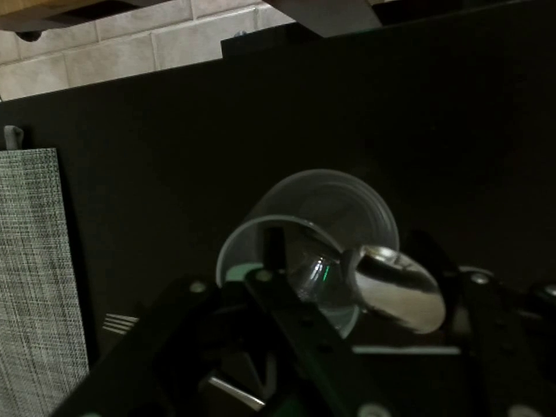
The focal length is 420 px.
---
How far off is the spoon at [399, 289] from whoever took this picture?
154 mm
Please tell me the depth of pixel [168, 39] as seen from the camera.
1127 mm
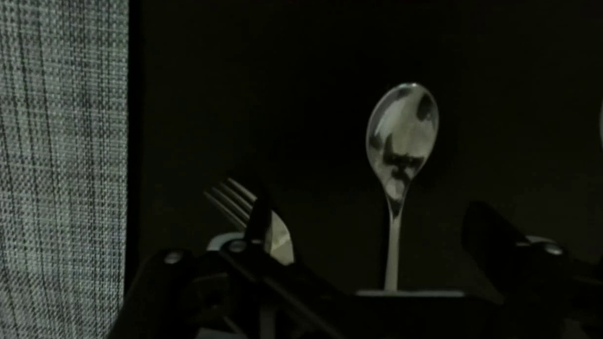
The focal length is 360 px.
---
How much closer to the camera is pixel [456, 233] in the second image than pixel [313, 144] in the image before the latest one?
88 mm
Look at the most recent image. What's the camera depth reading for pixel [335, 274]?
209 mm
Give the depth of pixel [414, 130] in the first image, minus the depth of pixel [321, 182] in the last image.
70 mm
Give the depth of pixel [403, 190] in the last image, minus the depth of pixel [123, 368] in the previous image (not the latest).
100 mm
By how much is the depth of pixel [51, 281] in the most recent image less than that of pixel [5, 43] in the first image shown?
1109 mm
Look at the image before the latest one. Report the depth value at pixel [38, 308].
400 mm
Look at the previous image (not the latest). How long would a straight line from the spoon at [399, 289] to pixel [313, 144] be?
152 mm
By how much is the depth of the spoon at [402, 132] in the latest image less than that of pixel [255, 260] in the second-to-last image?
32 mm
